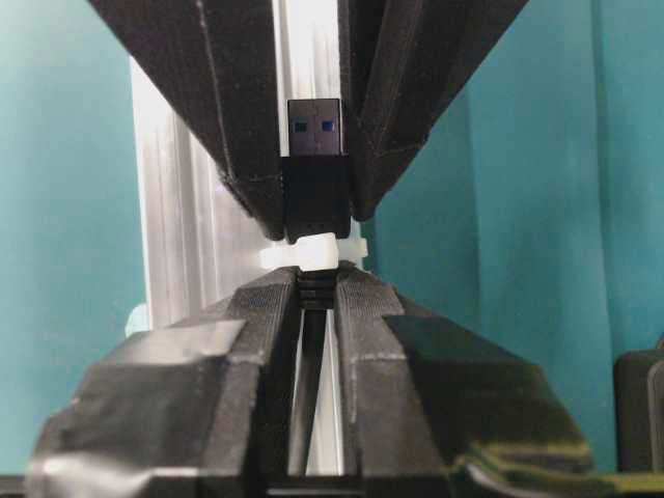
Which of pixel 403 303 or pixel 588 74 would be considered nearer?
pixel 403 303

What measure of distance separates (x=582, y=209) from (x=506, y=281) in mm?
36

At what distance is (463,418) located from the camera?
71mm

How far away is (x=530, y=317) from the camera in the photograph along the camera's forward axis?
225 mm

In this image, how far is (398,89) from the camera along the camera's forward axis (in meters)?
0.098

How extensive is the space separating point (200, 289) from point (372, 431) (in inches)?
5.55

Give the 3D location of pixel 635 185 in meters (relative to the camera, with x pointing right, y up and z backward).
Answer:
(0.106, 0.025, -0.232)

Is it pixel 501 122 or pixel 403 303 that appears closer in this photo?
pixel 403 303

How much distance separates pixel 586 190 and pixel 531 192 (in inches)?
0.77

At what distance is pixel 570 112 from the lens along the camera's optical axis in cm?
22.8

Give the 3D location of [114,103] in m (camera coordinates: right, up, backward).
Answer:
(-0.065, 0.048, -0.207)

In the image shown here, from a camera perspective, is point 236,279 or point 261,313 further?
point 236,279

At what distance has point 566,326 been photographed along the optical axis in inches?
8.93

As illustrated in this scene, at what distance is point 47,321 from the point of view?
20.4 centimetres

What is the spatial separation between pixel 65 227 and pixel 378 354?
0.149m

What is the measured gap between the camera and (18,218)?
204mm

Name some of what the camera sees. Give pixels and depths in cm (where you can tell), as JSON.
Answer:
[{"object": "cord", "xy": [305, 406]}, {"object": "white ring", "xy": [312, 253]}, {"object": "USB plug", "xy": [317, 187], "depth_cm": 15.1}]

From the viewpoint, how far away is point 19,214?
8.02 inches
